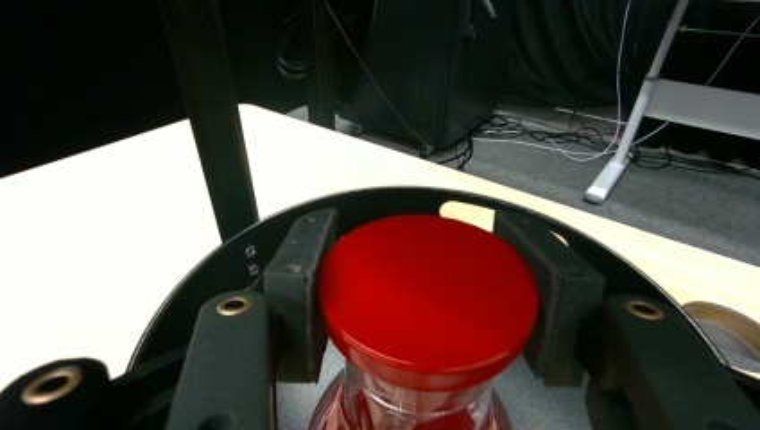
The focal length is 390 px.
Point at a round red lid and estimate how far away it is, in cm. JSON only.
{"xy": [429, 294], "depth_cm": 7.4}
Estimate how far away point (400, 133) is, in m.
1.71
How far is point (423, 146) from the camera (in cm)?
168.4
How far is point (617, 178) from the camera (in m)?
1.56
